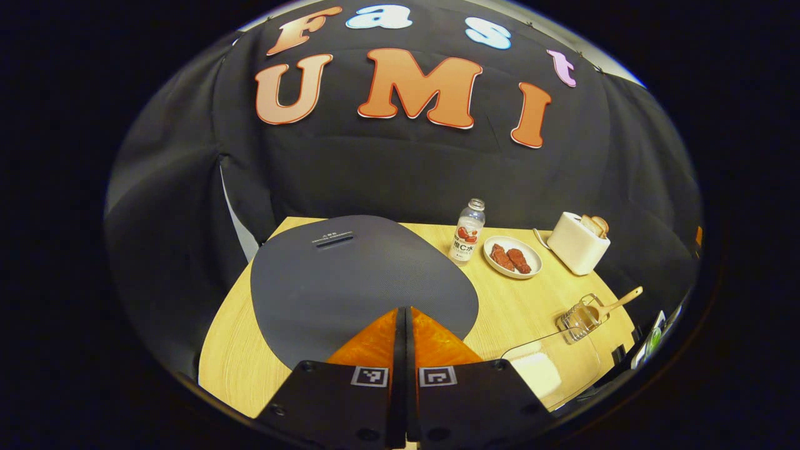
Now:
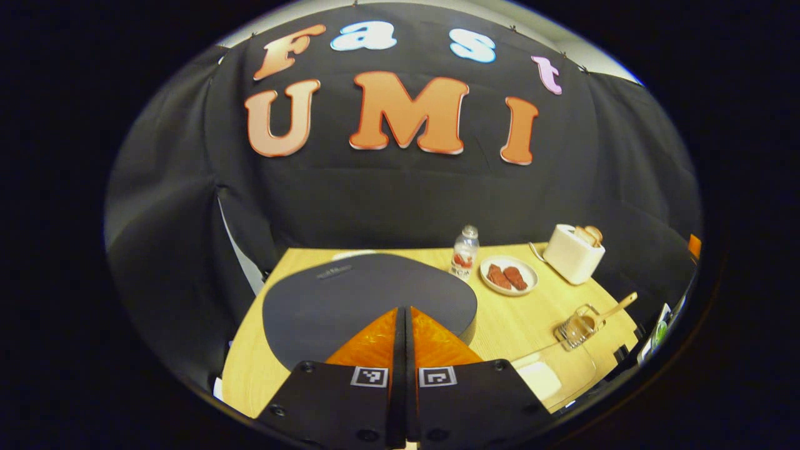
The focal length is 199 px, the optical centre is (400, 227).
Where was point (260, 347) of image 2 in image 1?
[243, 321]
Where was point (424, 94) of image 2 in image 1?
[436, 70]
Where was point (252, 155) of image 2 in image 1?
[257, 124]
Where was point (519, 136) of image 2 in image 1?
[531, 120]
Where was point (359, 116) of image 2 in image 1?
[370, 87]
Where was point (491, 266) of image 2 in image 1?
[495, 246]
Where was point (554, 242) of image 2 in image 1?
[559, 229]
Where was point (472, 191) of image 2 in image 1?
[479, 169]
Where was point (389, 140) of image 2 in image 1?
[398, 111]
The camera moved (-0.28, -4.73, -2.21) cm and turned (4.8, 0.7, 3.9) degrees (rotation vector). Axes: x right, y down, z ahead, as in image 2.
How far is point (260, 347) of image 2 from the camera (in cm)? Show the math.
In image 1: (243, 321)
Lens distortion: too large to triangulate
Estimated depth ≈ 28.4 cm
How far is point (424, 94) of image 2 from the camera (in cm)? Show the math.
In image 1: (436, 70)
Lens distortion: too large to triangulate
Estimated depth ≈ 47.6 cm
